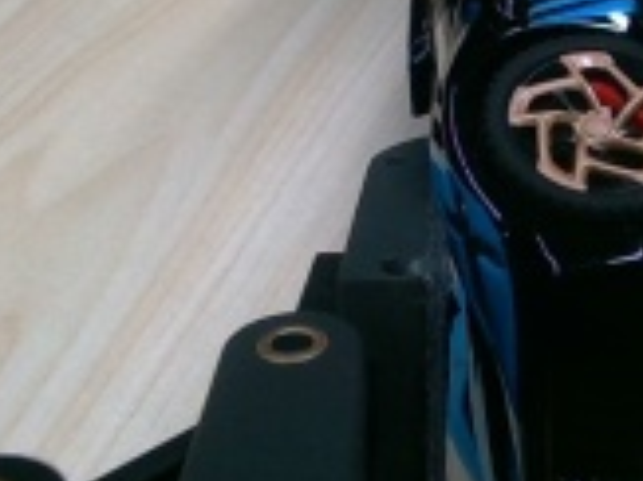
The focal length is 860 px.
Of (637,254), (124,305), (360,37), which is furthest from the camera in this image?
(360,37)

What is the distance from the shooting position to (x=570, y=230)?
0.067 meters

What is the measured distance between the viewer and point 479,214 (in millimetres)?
72

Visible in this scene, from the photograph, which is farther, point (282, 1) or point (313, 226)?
point (282, 1)

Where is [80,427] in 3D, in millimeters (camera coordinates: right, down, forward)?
(-36, 28, 144)

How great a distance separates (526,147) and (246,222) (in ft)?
0.314

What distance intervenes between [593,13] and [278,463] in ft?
0.170

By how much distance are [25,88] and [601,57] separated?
0.144 metres

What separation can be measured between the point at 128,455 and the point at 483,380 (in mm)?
77

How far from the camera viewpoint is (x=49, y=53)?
0.191 metres

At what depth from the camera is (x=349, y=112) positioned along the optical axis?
0.551 feet

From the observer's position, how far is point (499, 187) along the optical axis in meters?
0.069

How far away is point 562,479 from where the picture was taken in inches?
2.98

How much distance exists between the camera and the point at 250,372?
6.9 centimetres

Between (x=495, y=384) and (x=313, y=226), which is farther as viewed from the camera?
(x=313, y=226)

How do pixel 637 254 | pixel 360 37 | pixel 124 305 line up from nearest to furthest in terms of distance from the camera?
pixel 637 254, pixel 124 305, pixel 360 37

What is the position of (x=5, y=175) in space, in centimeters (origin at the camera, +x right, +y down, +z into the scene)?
(-5.9, -1.3, 17.4)

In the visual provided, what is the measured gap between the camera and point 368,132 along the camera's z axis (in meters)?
0.165

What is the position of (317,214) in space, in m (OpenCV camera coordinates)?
(0.000, -0.005, 0.157)

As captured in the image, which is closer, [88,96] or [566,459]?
[566,459]

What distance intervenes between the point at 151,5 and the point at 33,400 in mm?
90

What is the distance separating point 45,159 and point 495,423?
0.123m

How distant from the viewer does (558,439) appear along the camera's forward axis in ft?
0.244
